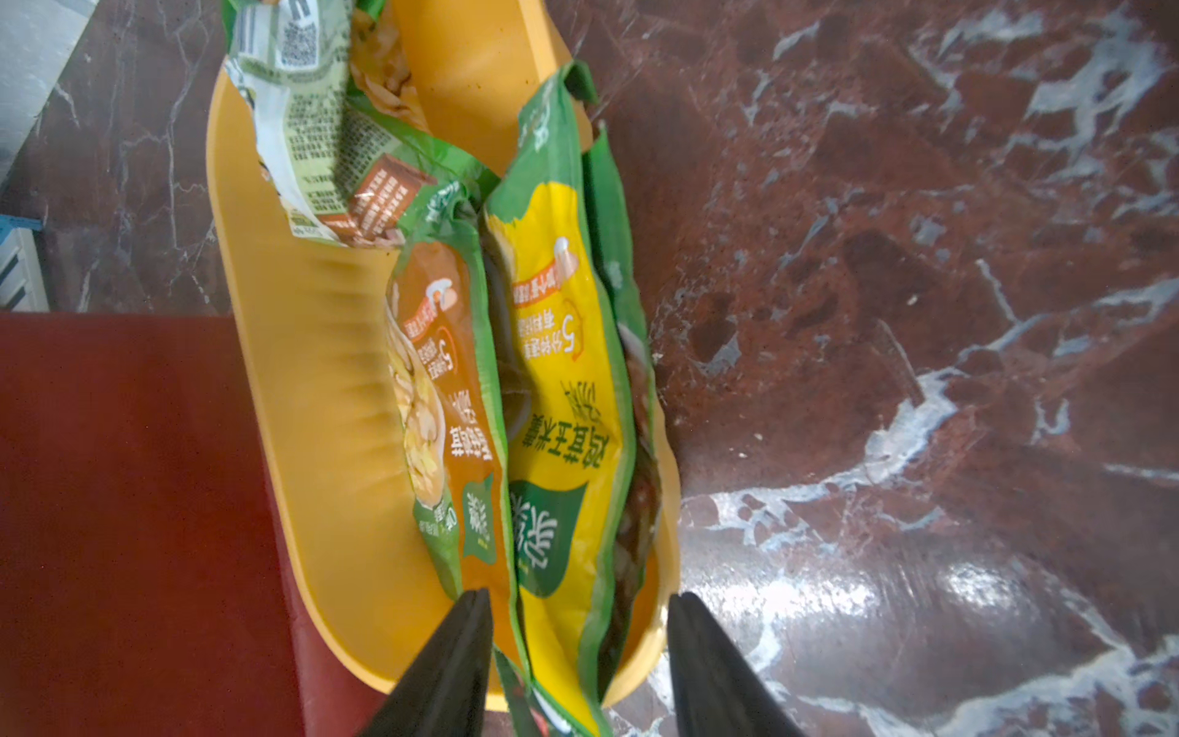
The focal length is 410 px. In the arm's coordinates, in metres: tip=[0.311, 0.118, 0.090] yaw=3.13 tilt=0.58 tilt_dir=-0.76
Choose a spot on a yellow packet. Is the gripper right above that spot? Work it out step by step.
Yellow packet: at (560, 382)
Going straight down, the gripper lands at: (586, 596)
Gap right in the picture ≈ -0.014 m
Gap up in the picture ≈ 0.047 m
Picture right, in the arm's axes = (cos(yaw), sin(yaw)) = (cos(3.13), sin(3.13)) = (-1.000, 0.012)
Picture up, in the arm's axes = (-sin(yaw), cos(yaw)) = (-0.012, -1.000)
Move = gap right · picture right + gap up · picture up = -0.014 · (-1.000, 0.012) + 0.047 · (-0.012, -1.000) = (0.013, -0.047) m
Target = tip + move = (0.311, 0.118) + (0.013, -0.047) = (0.324, 0.071) m
Distance to move = √(0.013² + (-0.047)²) = 0.049 m
Lined up (within 0.02 m)? 0.049 ≥ 0.02, so no
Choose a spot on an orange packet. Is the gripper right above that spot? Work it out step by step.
Orange packet: at (440, 394)
Going straight down, the gripper lands at: (586, 596)
Gap right in the picture ≈ -0.066 m
Gap up in the picture ≈ 0.039 m
Picture right, in the arm's axes = (cos(yaw), sin(yaw)) = (cos(3.13), sin(3.13)) = (-1.000, 0.012)
Picture up, in the arm's axes = (-sin(yaw), cos(yaw)) = (-0.012, -1.000)
Move = gap right · picture right + gap up · picture up = -0.066 · (-1.000, 0.012) + 0.039 · (-0.012, -1.000) = (0.066, -0.040) m
Target = tip + move = (0.311, 0.118) + (0.066, -0.040) = (0.377, 0.078) m
Distance to move = √(0.066² + (-0.040)²) = 0.077 m
Lined up (within 0.02 m)? 0.077 ≥ 0.02, so no
